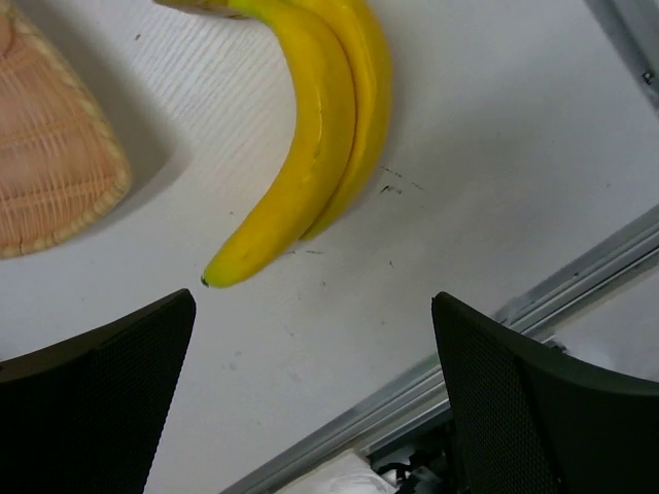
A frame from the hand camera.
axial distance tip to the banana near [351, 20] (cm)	10.9
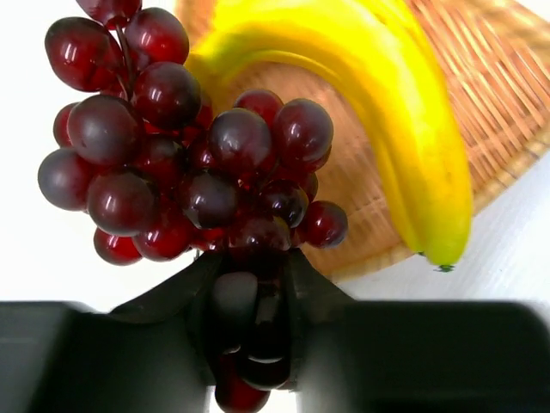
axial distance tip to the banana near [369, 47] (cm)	6.0
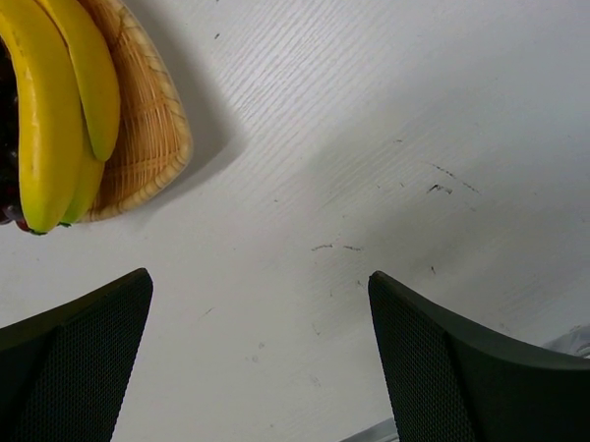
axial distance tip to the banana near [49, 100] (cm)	12.0
